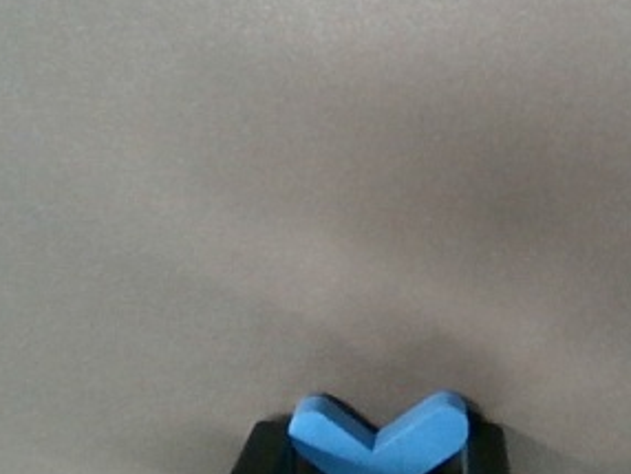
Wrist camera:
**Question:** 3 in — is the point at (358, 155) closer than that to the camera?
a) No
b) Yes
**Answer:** a

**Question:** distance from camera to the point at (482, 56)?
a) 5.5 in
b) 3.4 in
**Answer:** a

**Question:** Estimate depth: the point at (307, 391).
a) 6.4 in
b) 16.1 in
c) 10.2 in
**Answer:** a

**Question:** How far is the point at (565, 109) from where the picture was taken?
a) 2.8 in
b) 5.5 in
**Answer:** b

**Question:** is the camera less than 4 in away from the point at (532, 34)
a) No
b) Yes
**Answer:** a

